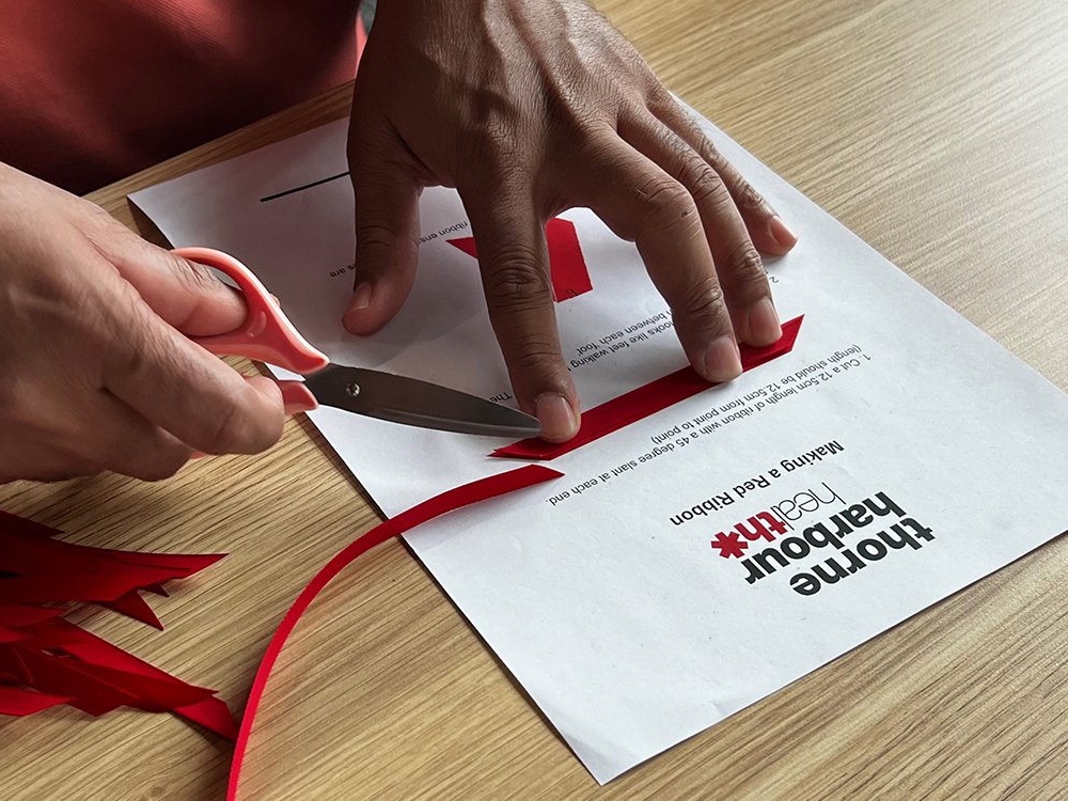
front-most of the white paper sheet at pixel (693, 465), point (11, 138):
The white paper sheet at pixel (693, 465)
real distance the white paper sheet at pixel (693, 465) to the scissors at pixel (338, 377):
12.3cm
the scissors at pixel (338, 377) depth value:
55.8cm
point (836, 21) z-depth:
74.3cm
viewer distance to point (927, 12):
74.9cm
